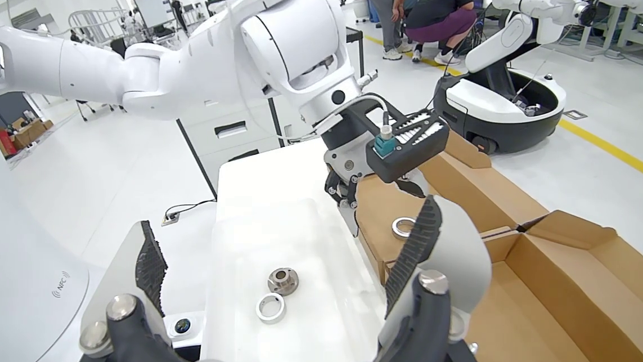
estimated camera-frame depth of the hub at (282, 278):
48.8 centimeters
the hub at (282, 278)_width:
5.2 centimeters
